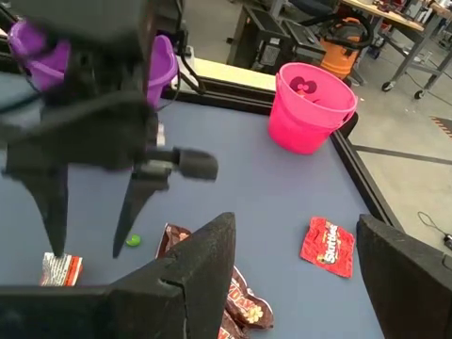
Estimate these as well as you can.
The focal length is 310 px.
Shove the dark brown candy @ (247, 307) toward the red candy wrapper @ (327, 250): does it go left or right in this picture?
A: left
B: right
Answer: B
If the photo is flipped horizontally, on which side of the red candy wrapper would the dark brown candy @ (247, 307) appear: left or right?
A: left
B: right
Answer: B
